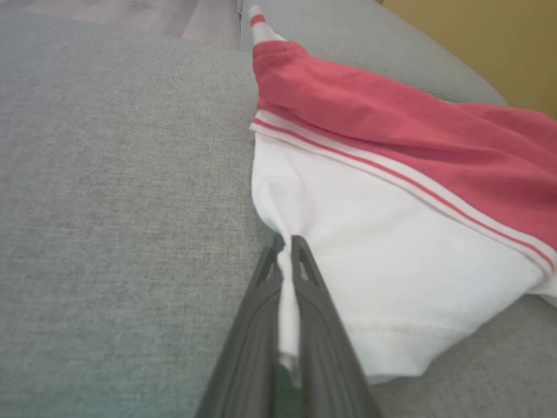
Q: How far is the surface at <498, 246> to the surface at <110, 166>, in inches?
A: 7.1
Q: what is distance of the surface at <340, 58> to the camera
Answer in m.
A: 0.493
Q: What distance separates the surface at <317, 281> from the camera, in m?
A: 0.084
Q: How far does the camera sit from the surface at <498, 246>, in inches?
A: 5.1
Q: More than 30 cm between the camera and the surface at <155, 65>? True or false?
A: false
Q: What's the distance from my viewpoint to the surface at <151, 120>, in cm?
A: 15.4
